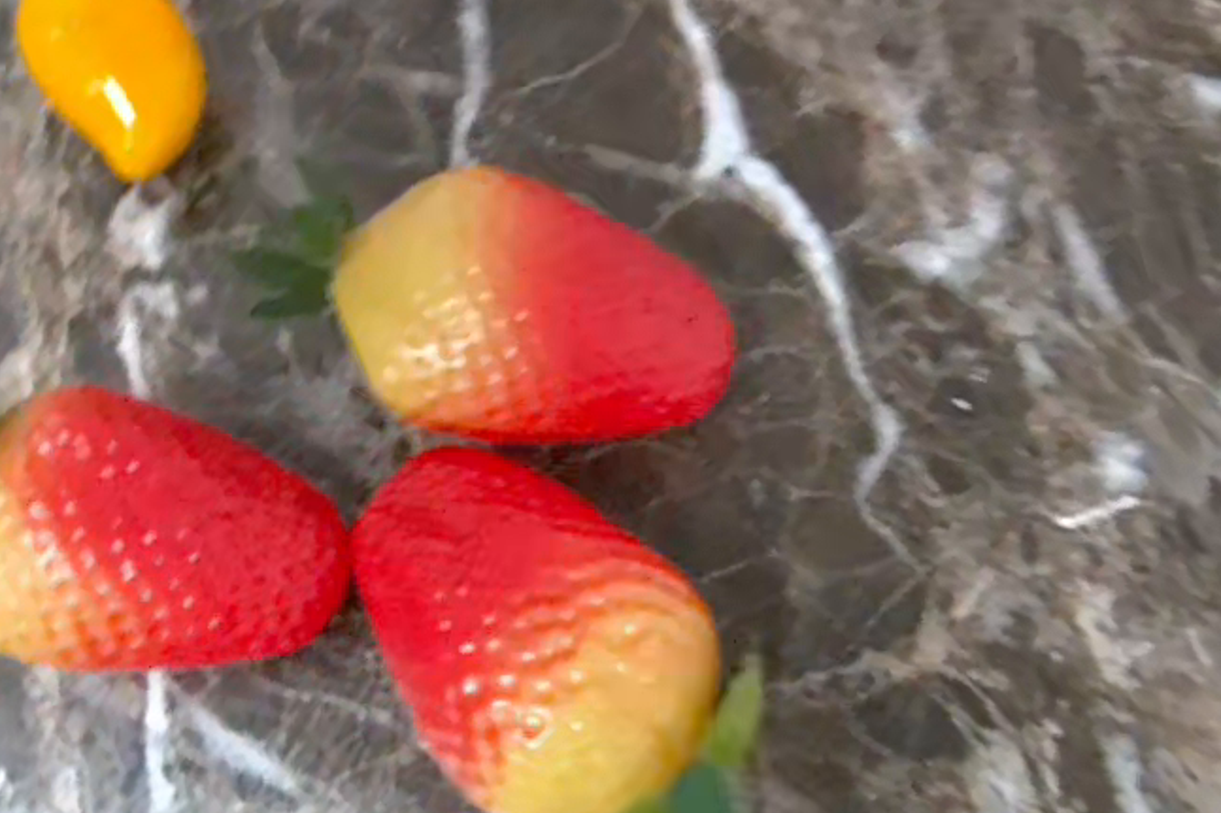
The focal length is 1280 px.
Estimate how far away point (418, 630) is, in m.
0.173
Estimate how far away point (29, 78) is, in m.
0.236
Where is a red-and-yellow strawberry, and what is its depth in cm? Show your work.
Location: (553, 655)
Endpoints: (356, 524), (742, 809)
Apparent size = √((742 − 356)² + (809 − 524)²) = 480 px
Physical size ≈ 6.6 cm
Depth = focal length × physical size / apparent size = 1280 × 6.6 / 480 = 17.6 cm
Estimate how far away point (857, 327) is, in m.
0.209
